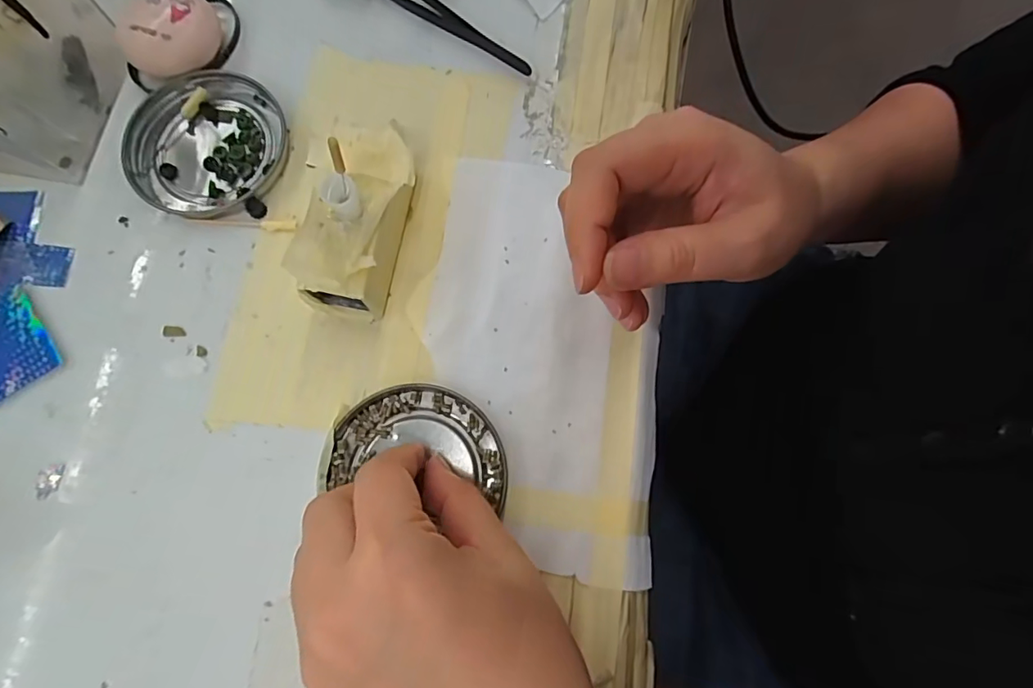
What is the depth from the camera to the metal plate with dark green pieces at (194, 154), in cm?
26.9
